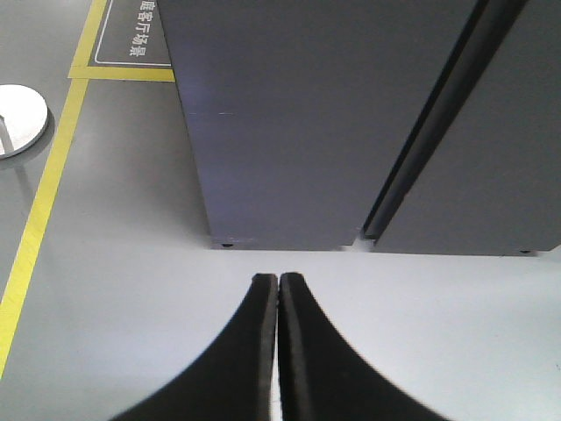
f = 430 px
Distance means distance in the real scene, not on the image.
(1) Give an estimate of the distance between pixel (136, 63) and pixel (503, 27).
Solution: 123.0 centimeters
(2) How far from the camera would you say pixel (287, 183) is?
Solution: 85.5 centimeters
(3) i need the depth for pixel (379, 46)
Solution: 56.6 centimeters
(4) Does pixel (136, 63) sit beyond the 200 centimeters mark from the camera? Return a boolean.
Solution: false
